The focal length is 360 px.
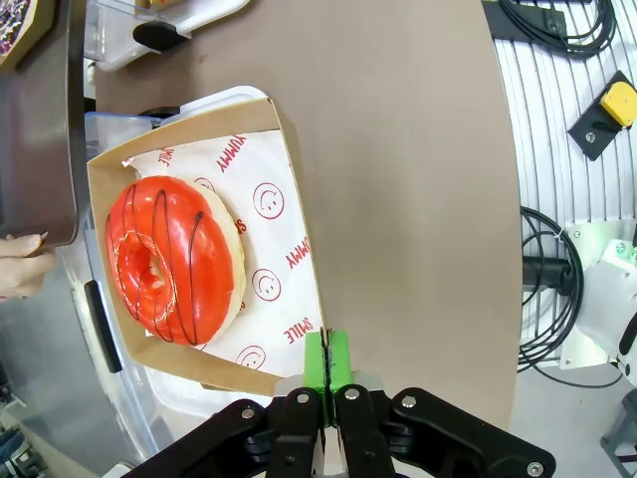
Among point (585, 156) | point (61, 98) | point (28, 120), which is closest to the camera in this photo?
point (61, 98)

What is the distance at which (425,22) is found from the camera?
33.4 cm

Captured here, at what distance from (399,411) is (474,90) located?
352 millimetres

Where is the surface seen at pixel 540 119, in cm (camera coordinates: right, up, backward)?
(32.8, 18.4, -43.7)

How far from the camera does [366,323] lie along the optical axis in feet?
1.378

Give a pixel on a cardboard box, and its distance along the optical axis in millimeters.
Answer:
[260,125], 151 millimeters

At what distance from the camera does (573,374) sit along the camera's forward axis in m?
0.480

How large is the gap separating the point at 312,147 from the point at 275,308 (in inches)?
10.43

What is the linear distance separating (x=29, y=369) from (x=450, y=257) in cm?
354.9

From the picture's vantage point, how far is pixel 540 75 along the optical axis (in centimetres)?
42.2

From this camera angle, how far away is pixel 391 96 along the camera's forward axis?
14.32 inches

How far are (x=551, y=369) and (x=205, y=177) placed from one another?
58.5 cm

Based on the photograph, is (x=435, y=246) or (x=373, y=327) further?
(x=373, y=327)

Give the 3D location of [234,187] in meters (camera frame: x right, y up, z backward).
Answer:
(-0.040, 0.027, -0.167)

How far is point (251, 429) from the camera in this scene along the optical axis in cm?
9.0

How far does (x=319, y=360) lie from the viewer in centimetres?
12.6

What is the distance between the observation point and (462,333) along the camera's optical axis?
387mm

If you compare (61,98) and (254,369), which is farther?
(61,98)
